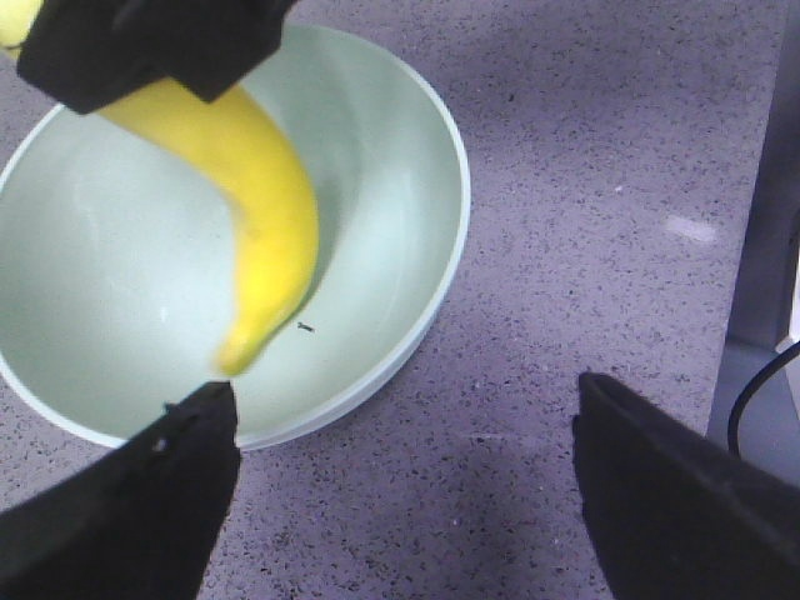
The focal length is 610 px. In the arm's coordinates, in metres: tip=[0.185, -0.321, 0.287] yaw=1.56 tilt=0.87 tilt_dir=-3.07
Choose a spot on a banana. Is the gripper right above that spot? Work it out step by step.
Banana: at (270, 213)
Where the gripper would land: (418, 548)
Offset right in the picture ≈ -0.062 m
Offset up in the picture ≈ 0.123 m
Picture right, in the arm's axes = (cos(yaw), sin(yaw)) = (cos(1.56), sin(1.56)) = (0.011, 1.000)
Picture up, in the arm's axes = (-sin(yaw), cos(yaw)) = (-1.000, 0.011)
Move = offset right × picture right + offset up × picture up = -0.062 × (0.011, 1.000) + 0.123 × (-1.000, 0.011) = (-0.124, -0.061) m
Target = tip + move = (0.185, -0.321) + (-0.124, -0.061) = (0.061, -0.382) m
Length of the move = √((-0.124)² + (-0.061)²) = 0.138 m
Lined up (within 0.02 m)? 0.138 ≥ 0.02, so no
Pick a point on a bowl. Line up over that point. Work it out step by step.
Bowl: at (388, 161)
Where the gripper would land: (418, 548)
Offset right in the picture ≈ -0.015 m
Offset up in the picture ≈ 0.168 m
Picture right, in the arm's axes = (cos(yaw), sin(yaw)) = (cos(1.56), sin(1.56)) = (0.011, 1.000)
Picture up, in the arm's axes = (-sin(yaw), cos(yaw)) = (-1.000, 0.011)
Move = offset right × picture right + offset up × picture up = -0.015 × (0.011, 1.000) + 0.168 × (-1.000, 0.011) = (-0.168, -0.013) m
Target = tip + move = (0.185, -0.321) + (-0.168, -0.013) = (0.017, -0.334) m
Length of the move = √((-0.168)² + (-0.013)²) = 0.169 m
Lined up to begin with (within 0.02 m)? 0.169 ≥ 0.02, so no
